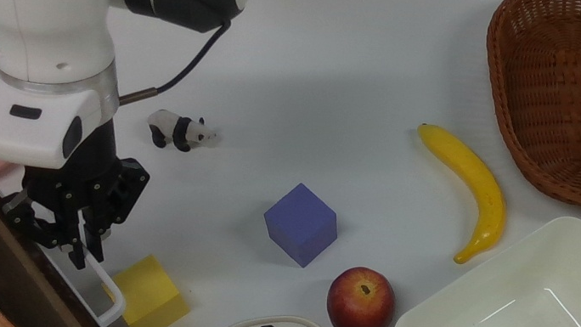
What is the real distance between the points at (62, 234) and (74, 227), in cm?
1.5
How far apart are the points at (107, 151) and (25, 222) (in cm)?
9.8
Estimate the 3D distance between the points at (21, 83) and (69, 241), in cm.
18.8
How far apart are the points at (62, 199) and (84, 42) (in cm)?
16.1
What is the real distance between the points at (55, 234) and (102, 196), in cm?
5.5
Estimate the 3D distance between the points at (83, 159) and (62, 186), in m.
0.05
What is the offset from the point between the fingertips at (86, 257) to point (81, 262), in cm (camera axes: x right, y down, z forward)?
0.1, 0.5, -1.6
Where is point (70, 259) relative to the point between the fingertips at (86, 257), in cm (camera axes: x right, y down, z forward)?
-0.7, 0.2, -2.2
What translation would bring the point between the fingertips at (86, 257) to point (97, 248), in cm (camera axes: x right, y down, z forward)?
1.6, -0.9, -1.4
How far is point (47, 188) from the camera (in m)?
0.64
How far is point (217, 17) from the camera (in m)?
0.59
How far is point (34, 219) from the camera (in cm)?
66.5
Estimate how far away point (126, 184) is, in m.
0.70
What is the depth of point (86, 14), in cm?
52.5
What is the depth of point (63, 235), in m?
0.69
